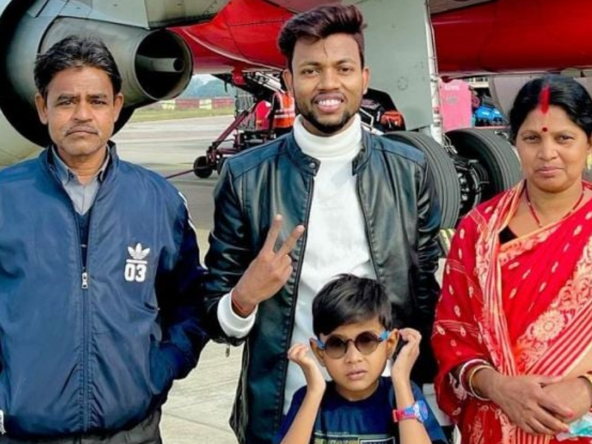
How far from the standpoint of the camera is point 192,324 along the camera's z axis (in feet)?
8.96

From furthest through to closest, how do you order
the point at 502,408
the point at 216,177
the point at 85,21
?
the point at 216,177, the point at 85,21, the point at 502,408

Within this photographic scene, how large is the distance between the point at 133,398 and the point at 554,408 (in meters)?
0.98

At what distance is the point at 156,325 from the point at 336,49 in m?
0.82

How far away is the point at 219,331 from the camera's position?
2.62 metres

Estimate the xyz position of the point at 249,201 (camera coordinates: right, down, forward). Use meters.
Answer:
(-0.12, -0.05, 2.64)

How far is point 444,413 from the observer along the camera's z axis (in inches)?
106

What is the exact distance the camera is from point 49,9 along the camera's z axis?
311 inches

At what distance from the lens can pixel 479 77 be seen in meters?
11.6

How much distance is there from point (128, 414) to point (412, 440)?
2.25 ft

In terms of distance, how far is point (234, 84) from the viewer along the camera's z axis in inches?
655

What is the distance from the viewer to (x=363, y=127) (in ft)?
9.25

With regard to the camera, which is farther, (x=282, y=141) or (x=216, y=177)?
(x=216, y=177)

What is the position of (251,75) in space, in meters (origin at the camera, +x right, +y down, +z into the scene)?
(-0.70, -2.30, 16.67)

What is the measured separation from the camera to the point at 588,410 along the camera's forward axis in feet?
7.77

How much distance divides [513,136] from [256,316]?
78cm

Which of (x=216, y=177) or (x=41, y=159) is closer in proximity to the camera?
(x=41, y=159)

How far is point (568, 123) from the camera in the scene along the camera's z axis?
2.52 m

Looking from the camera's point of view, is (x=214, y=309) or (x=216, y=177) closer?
(x=214, y=309)

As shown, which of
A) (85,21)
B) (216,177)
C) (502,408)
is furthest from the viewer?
(216,177)

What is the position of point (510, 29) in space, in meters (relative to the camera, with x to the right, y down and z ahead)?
(1.92, -1.72, 9.53)

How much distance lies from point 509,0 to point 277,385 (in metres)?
7.54

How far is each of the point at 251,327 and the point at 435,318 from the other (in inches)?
18.1
